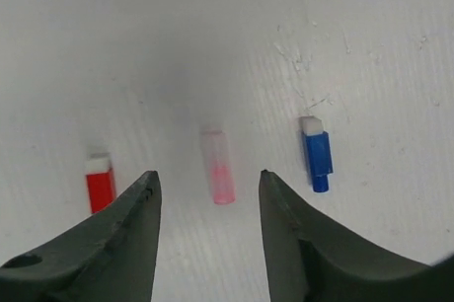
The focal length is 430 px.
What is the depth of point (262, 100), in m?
0.24
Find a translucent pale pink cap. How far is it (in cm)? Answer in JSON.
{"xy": [212, 138], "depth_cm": 24.0}
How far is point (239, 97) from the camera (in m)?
0.24
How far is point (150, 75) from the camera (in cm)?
23.4
